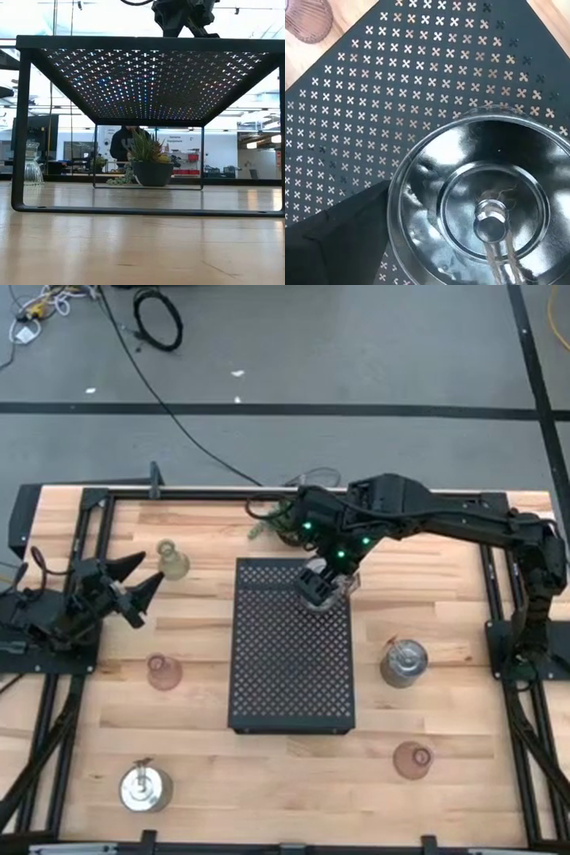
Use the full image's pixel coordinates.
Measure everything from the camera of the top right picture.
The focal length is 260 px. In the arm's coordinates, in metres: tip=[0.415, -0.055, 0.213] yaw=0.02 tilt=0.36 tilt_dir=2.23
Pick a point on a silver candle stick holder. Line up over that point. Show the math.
Silver candle stick holder: pixel (496, 207)
Going straight down, the gripper lands at: (491, 187)
Error right in the image ≈ 0.005 m
Error up in the image ≈ -0.002 m
Image right, in the arm's axes = (cos(yaw), sin(yaw)) = (cos(0.02), sin(0.02)) = (1.000, 0.020)
Image up, in the arm's axes = (-sin(yaw), cos(yaw)) = (-0.020, 1.000)
Move = error right × image right + error up × image up = 0.005 × (1.000, 0.020) + (-0.002) × (-0.020, 1.000) = (0.005, -0.002) m
Goal = tip + move = (0.415, -0.055) + (0.005, -0.002) = (0.420, -0.057) m
Length of the move = √(0.005² + (-0.002)²) = 0.005 m
Lined up to begin with (within 0.02 m)? 0.005 < 0.02, so yes
